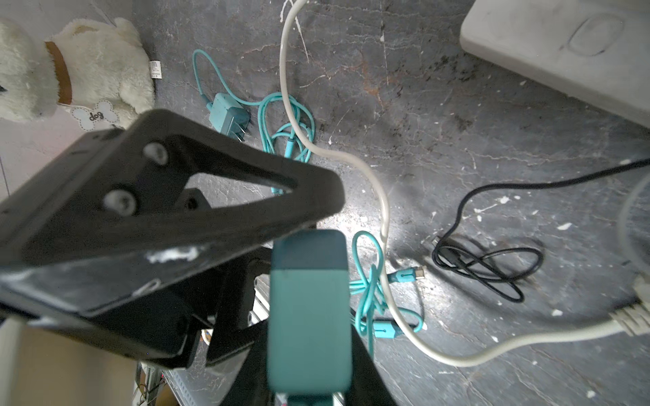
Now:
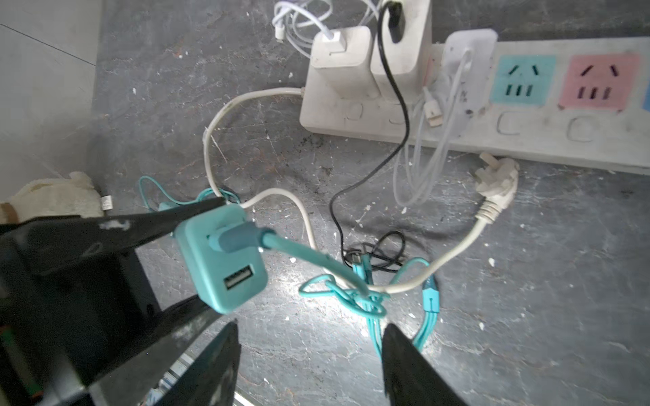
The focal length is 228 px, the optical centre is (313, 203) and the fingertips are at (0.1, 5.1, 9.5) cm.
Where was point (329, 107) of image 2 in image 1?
[540, 14]
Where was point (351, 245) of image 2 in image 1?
[451, 235]
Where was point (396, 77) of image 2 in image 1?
out of view
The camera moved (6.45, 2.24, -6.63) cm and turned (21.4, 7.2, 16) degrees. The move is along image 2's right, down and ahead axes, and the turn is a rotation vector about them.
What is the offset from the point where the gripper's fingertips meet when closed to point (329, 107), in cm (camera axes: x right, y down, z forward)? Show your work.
Same point in image 1: (540, 14)
Lens distortion: small
Corrected for the turn = (540, 14) rotated by (-21.4, -7.2, -16) degrees = (419, 102)
Disparity in x = 419 − 329 = 90 px
Pixels from centre = 419 − 313 = 106 px
Depth = (focal length × move right − pixels from centre × move ahead) ÷ disparity = (228 × 6.45 − 106 × (-6.63)) ÷ 90 = (1470.6 − (-702.78)) ÷ 90 = 2173.38 ÷ 90 = 24.1 cm
Right of the camera ≈ 1.7 cm
Down from the camera ≈ -9.5 cm
Offset = (right, down, depth) − fingertips = (1.7, -9.5, 24.1) − (0.1, 5.1, 9.5) = (1.6, -14.6, 14.6) cm
If I closed now, would that point be between the fingertips? no
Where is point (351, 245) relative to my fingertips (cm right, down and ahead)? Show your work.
Same point in image 1: (451, 235)
Lens distortion: small
Corrected for the turn = (451, 235) rotated by (-21.4, -7.2, -16) degrees = (441, 285)
Disparity in x = 441 − 351 = 90 px
Pixels from centre = 441 − 313 = 128 px
Depth = (focal length × move right − pixels from centre × move ahead) ÷ disparity = (228 × 6.45 − 128 × (-6.63)) ÷ 90 = (1470.6 − (-848.64)) ÷ 90 = 2319.24 ÷ 90 = 25.8 cm
Right of the camera ≈ 4.3 cm
Down from the camera ≈ 4.5 cm
Offset = (right, down, depth) − fingertips = (4.3, 4.5, 25.8) − (0.1, 5.1, 9.5) = (4.2, -0.6, 16.3) cm
If I closed now, would that point be between the fingertips? no
